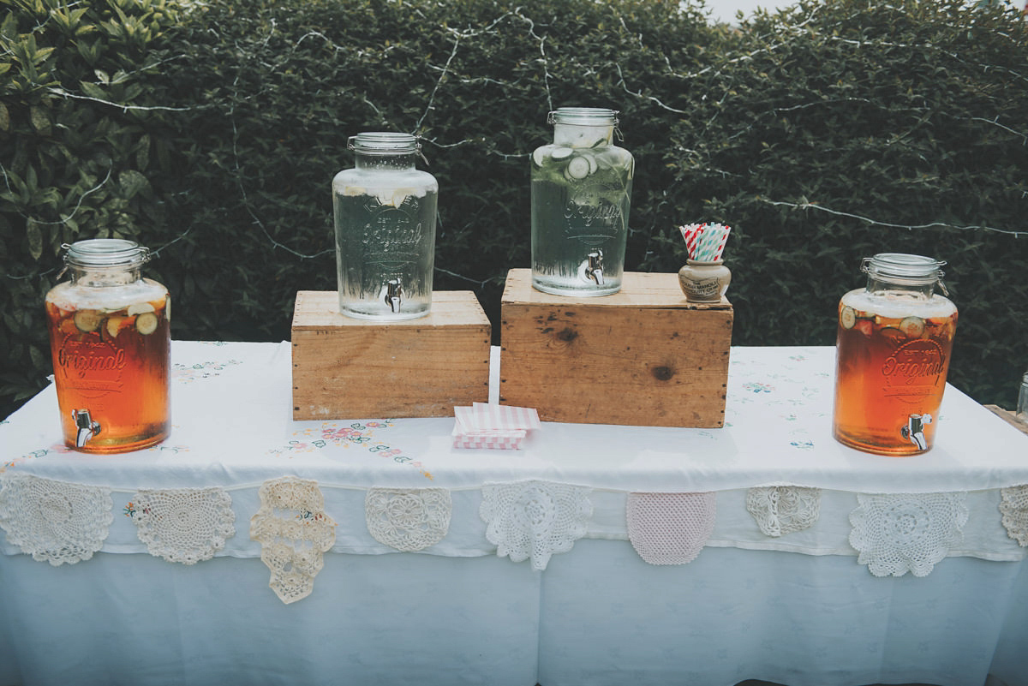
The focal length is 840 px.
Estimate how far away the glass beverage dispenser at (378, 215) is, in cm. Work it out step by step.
Edges: (384, 132), (384, 321)
Actual size ≈ 36.2 cm
Size in pixels = 321 − 132 = 189 px
Distance from the camera = focal length × actual size ÷ size in pixels = 840 × 36.2 ÷ 189 = 160.9 cm
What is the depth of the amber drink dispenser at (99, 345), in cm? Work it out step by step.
Edges: (104, 239), (104, 454)
Actual size ≈ 35.6 cm
Size in pixels = 454 − 239 = 215 px
Distance from the camera = focal length × actual size ÷ size in pixels = 840 × 35.6 ÷ 215 = 139.1 cm
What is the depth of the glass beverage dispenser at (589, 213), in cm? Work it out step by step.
Edges: (582, 107), (582, 296)
Actual size ≈ 36.8 cm
Size in pixels = 296 − 107 = 189 px
Distance from the camera = focal length × actual size ÷ size in pixels = 840 × 36.8 ÷ 189 = 163.6 cm
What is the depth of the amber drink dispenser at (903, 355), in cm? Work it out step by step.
Edges: (900, 253), (890, 455)
Actual size ≈ 35.1 cm
Size in pixels = √((900 − 890)² + (455 − 253)²) = 202 px
Distance from the camera = focal length × actual size ÷ size in pixels = 840 × 35.1 ÷ 202 = 146.0 cm
